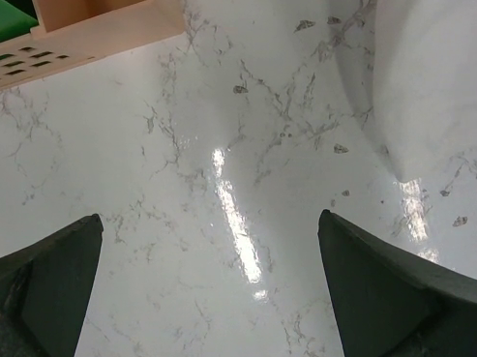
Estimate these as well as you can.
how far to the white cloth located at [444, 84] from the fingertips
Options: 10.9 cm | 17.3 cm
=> 17.3 cm
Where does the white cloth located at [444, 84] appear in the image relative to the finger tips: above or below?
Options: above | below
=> above
